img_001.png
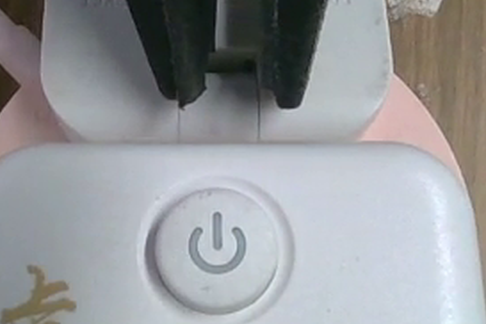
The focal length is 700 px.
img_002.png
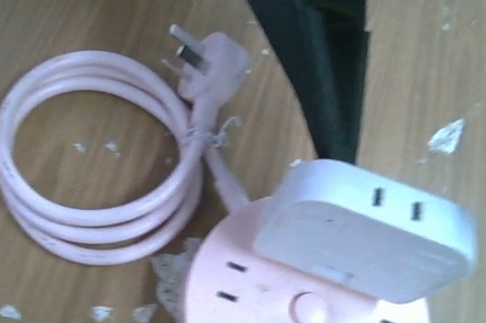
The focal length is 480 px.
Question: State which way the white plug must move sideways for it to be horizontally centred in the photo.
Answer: Left

